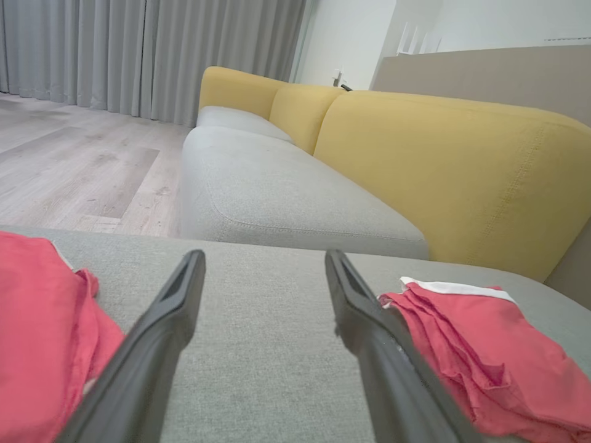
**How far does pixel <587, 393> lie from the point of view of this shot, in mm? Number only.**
238

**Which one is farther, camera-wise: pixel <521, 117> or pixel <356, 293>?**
pixel <521, 117>

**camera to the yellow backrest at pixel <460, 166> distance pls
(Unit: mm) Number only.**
782

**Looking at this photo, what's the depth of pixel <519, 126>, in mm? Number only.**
694

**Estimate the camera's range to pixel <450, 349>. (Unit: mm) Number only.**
245

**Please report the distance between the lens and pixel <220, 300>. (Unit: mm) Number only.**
266

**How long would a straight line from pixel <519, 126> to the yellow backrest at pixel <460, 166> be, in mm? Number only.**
139

